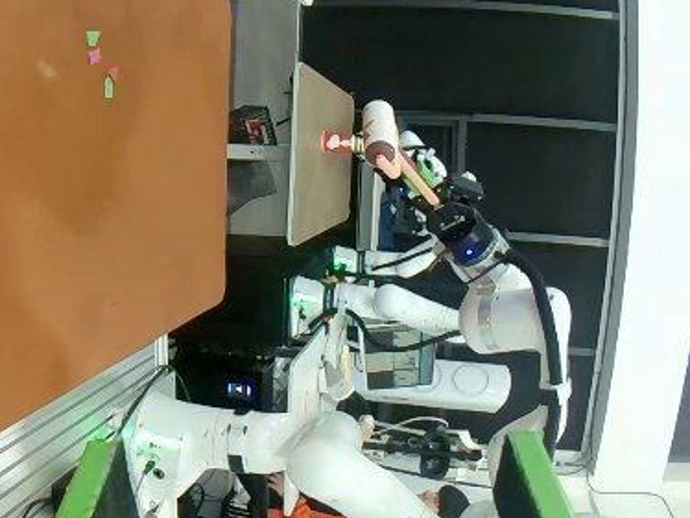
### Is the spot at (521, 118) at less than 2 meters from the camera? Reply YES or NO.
NO

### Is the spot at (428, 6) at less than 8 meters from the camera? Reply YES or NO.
YES

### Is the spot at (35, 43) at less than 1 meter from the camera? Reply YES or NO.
YES

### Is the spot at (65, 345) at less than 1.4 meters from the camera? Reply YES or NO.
YES

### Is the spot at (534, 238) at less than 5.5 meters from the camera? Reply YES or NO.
YES

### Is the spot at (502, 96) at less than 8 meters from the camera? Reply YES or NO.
YES

